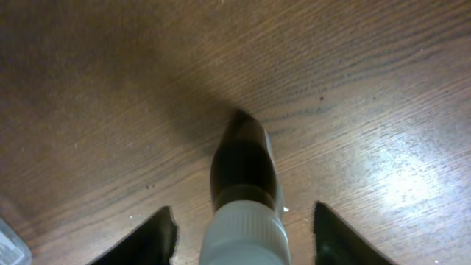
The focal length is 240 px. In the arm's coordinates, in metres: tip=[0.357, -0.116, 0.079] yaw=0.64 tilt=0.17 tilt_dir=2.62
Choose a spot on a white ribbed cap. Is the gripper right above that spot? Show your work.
White ribbed cap: at (246, 238)
Spot straight below the gripper: (241, 147)
Gap right in the image ≈ 0.005 m
Gap up in the image ≈ 0.010 m (measured in the arm's xy plane; from this camera angle, the point appears below the landing spot)
Image right, in the arm's axes = (cos(yaw), sin(yaw)) = (cos(0.64), sin(0.64)) = (0.802, 0.597)
Image up, in the arm's axes = (-sin(yaw), cos(yaw)) = (-0.597, 0.802)
Move = gap right * image right + gap up * image up = 0.005 * (0.802, 0.597) + 0.010 * (-0.597, 0.802) = (-0.002, 0.011) m
New position = tip + move = (0.357, -0.116) + (-0.002, 0.011) = (0.355, -0.105) m
Length of the move = sqrt((-0.002)^2 + 0.011^2) = 0.011 m
Lined up (within 0.02 m)? 0.011 < 0.02, so yes
